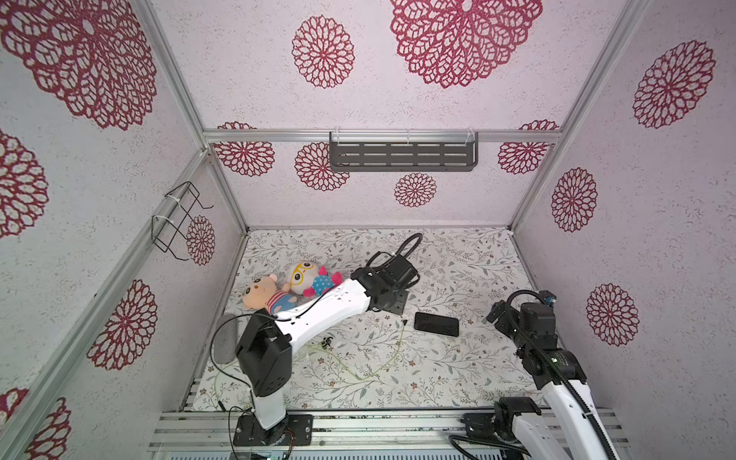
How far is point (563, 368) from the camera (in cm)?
52.1
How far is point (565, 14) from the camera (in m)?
0.72
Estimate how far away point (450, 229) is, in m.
1.23
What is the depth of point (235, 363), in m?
0.87
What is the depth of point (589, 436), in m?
0.45
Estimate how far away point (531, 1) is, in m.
0.70
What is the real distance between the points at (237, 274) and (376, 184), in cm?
63.8
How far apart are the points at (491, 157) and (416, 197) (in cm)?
30.9
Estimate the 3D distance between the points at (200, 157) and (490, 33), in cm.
92.7
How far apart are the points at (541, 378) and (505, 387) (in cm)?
34.0
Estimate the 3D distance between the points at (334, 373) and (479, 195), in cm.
87.4
